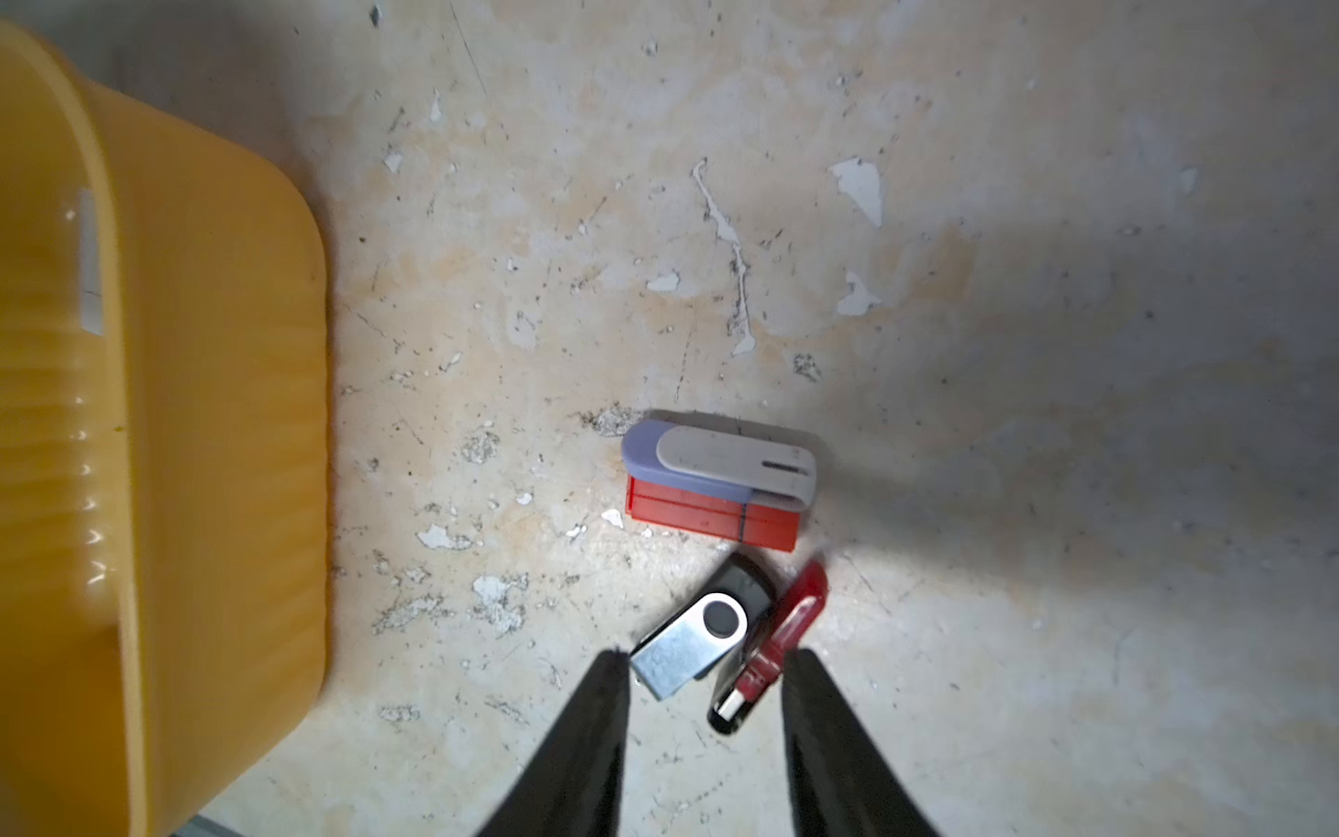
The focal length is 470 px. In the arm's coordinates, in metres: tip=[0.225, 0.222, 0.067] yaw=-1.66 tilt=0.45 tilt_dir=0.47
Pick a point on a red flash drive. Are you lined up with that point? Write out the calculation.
Red flash drive: pixel (802, 602)
Where the gripper would land: (726, 570)
Offset right in the image ≈ 0.023 m
Offset up in the image ≈ -0.007 m
Image right, in the arm's axes = (cos(yaw), sin(yaw)) = (cos(-1.66), sin(-1.66)) = (-0.089, -0.996)
Image up, in the arm's axes = (-sin(yaw), cos(yaw)) = (0.996, -0.089)
Move = offset right · image right + offset up · image up = 0.023 · (-0.089, -0.996) + (-0.007) · (0.996, -0.089) = (-0.009, -0.022) m
Target = tip + move = (0.225, 0.222) + (-0.009, -0.022) = (0.216, 0.200) m
Length of the move = √((-0.009)² + (-0.022)²) = 0.024 m
Lined up (within 0.02 m)? 0.024 ≥ 0.02, so no
